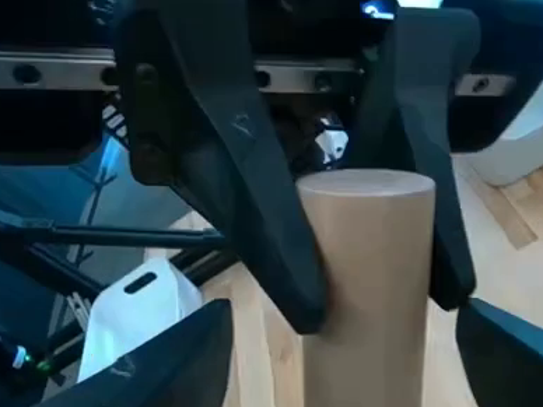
Query: how far the tan wooden cylinder at pixel (x=368, y=204) from gripper fingers
Reply in plain English.
Result: Estimated at 3.3cm.
